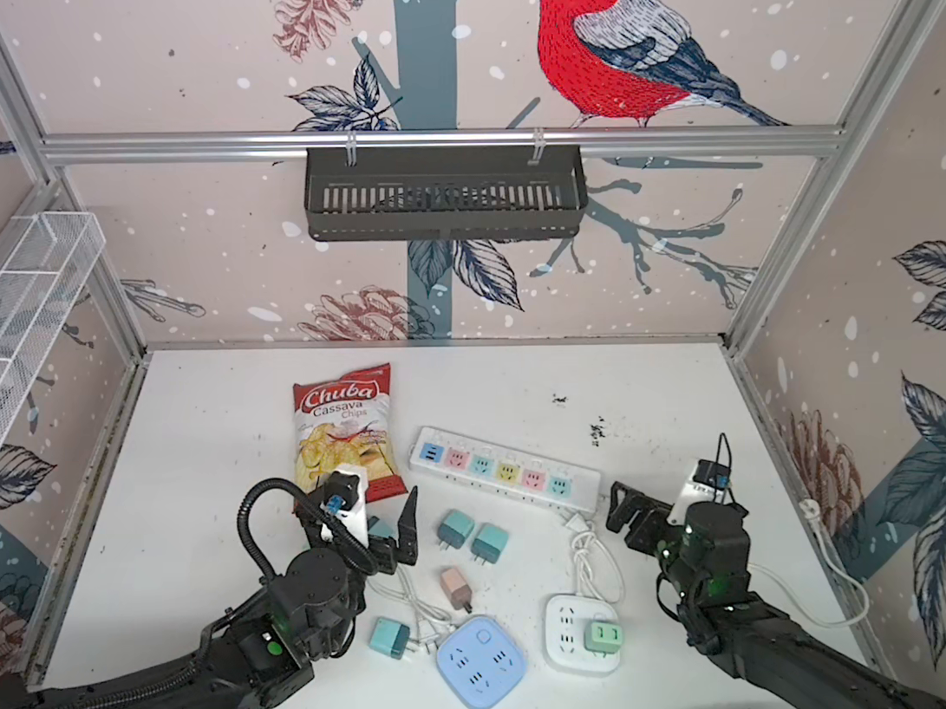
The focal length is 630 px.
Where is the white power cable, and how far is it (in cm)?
(812, 507), 102.0 cm
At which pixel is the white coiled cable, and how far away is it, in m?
(429, 621), 0.858 m
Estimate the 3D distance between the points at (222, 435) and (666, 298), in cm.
86.7
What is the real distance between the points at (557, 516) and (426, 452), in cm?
23.0
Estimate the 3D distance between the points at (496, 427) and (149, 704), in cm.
72.3
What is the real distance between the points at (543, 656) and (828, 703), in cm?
37.9
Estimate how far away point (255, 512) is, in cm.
54.6
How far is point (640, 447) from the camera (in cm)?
108.0
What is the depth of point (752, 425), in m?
1.105
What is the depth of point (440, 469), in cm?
102.1
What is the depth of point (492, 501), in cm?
99.8
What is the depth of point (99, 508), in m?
1.022
